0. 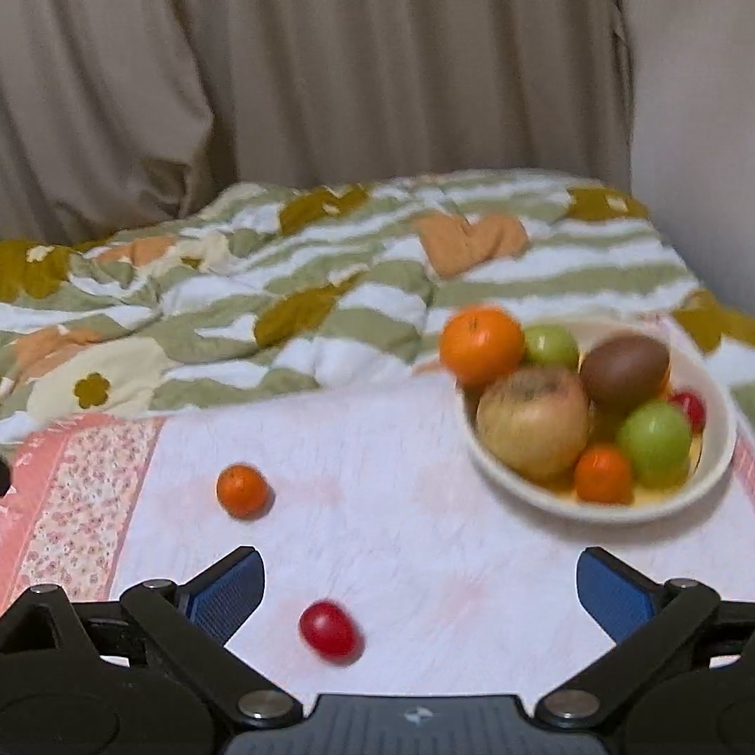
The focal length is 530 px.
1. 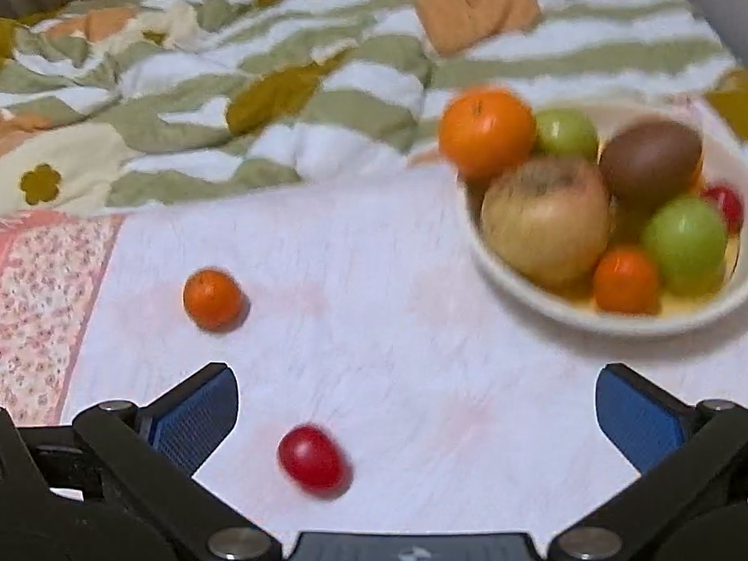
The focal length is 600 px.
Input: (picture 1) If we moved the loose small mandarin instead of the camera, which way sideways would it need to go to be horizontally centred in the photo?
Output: right
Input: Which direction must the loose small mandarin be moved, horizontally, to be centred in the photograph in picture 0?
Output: right
